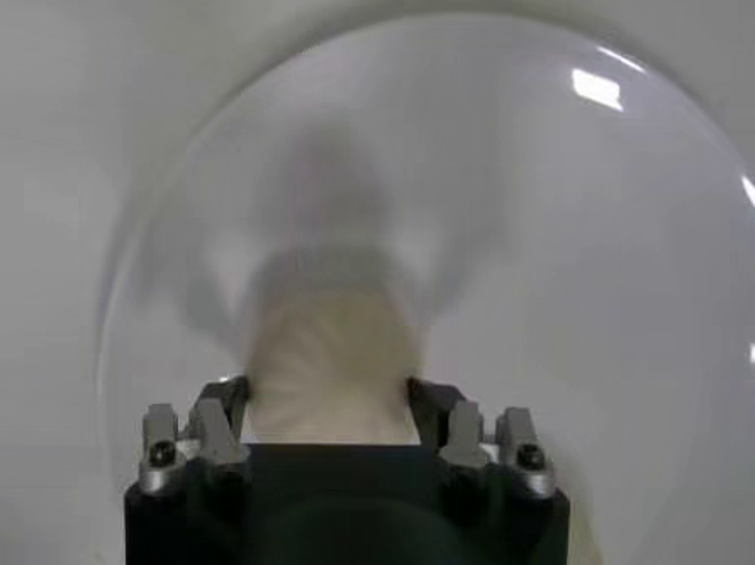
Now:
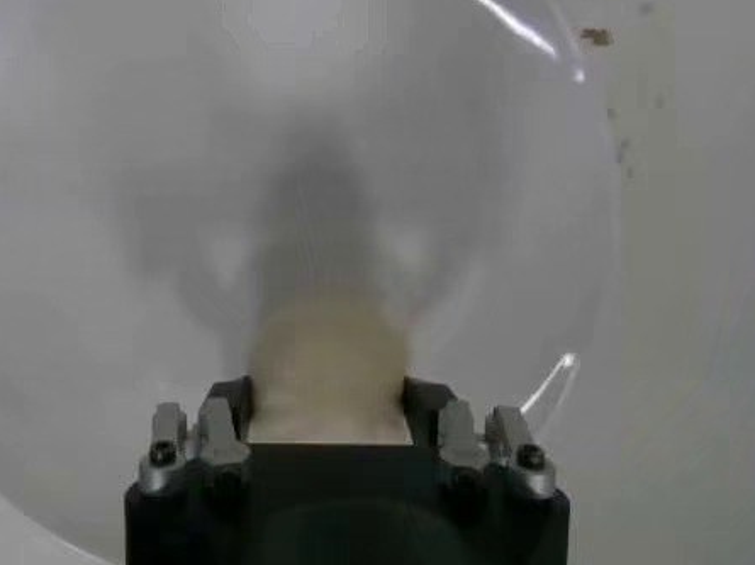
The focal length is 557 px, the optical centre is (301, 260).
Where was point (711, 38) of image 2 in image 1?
out of view
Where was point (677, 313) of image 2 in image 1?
out of view
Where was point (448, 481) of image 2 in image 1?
on the gripper
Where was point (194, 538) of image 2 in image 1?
on the gripper
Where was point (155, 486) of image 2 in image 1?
on the gripper
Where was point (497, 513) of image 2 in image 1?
on the gripper
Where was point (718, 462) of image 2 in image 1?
out of view
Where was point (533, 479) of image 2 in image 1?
on the gripper
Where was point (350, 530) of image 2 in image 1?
on the gripper
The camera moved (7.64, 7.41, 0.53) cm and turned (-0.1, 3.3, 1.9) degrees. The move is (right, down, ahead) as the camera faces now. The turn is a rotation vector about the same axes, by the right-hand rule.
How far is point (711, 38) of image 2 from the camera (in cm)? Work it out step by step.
In image 1: out of view, so can't triangulate
Depth by eye ≈ 28.9 cm
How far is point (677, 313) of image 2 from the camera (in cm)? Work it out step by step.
In image 1: out of view, so can't triangulate
Depth by eye ≈ 29.7 cm
